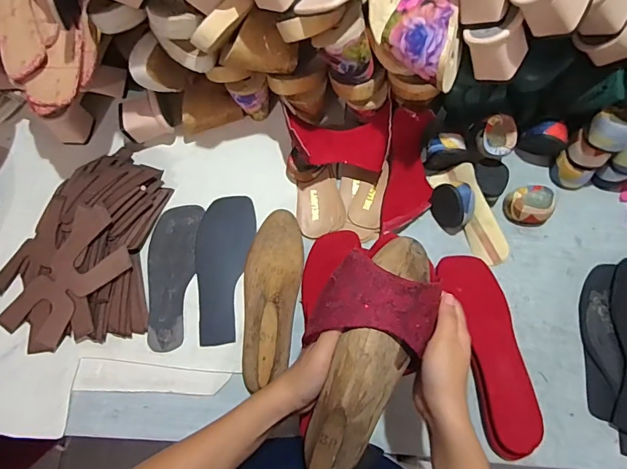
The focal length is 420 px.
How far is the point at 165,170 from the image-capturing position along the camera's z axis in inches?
25.26

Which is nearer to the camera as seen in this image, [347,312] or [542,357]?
[347,312]

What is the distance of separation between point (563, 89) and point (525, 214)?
0.557 ft

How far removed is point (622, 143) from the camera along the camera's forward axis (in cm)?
53.5

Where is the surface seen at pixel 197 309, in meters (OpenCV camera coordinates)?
(-0.158, 0.102, 0.572)

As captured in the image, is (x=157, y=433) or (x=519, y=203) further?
(x=519, y=203)

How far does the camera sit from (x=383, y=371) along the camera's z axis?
380 mm

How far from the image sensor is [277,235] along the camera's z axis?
572 millimetres

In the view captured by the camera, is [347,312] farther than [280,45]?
No

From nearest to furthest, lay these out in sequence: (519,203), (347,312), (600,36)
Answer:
(347,312)
(600,36)
(519,203)

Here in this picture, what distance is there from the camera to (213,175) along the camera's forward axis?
0.639 meters

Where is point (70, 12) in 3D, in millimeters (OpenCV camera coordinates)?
(-288, -264, 501)

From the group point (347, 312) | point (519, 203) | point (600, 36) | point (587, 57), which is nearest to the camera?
point (347, 312)

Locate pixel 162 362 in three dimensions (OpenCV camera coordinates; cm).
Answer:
(-20.0, 16.9, 55.8)

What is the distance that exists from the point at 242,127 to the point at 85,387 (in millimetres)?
423

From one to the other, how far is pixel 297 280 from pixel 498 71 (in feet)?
1.119

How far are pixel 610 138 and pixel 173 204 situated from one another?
0.596 meters

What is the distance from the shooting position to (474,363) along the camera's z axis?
52.9 centimetres

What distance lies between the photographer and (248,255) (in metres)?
0.583

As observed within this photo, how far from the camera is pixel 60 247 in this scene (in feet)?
1.832

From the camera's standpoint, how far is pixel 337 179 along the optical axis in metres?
0.629

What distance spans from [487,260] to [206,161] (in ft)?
1.427

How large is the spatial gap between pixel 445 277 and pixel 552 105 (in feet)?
0.921
